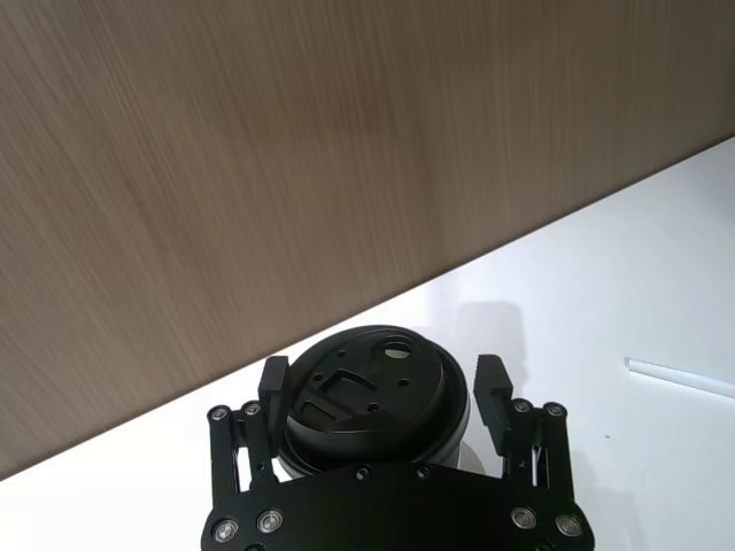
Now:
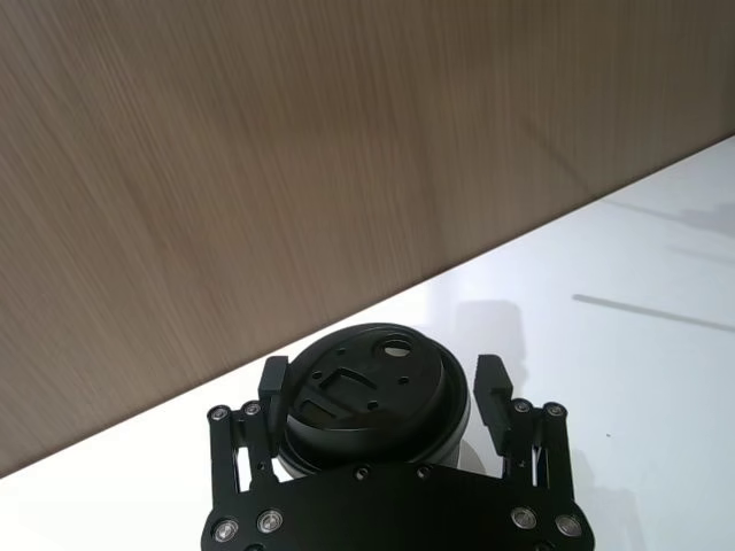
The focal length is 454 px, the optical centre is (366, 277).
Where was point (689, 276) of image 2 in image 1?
[691, 276]
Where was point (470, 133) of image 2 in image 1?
[470, 134]
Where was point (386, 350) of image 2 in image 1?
[386, 352]
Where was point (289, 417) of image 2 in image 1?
[289, 418]
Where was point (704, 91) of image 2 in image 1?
[706, 91]
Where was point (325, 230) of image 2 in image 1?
[326, 231]
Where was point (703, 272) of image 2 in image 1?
[705, 272]
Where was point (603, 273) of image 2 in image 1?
[604, 274]
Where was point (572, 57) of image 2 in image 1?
[572, 58]
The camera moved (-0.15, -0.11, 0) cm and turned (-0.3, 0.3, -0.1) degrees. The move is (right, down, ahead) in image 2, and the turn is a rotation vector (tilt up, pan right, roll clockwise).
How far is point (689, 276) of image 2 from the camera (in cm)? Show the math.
In image 1: (691, 276)
Lens distortion: small
Corrected for the turn = (691, 276) rotated by (0.3, -0.3, 0.1) degrees = (687, 274)
Shift in x = 687 − 689 = -2 px, too small to triangulate
Estimated depth ≈ 35.1 cm
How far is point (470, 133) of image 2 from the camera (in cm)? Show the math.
In image 1: (470, 134)
Lens distortion: small
Corrected for the turn = (470, 134) rotated by (0.3, -0.3, 0.1) degrees = (468, 132)
Shift in x = 468 − 470 = -2 px, too small to triangulate
Estimated depth ≈ 41.4 cm
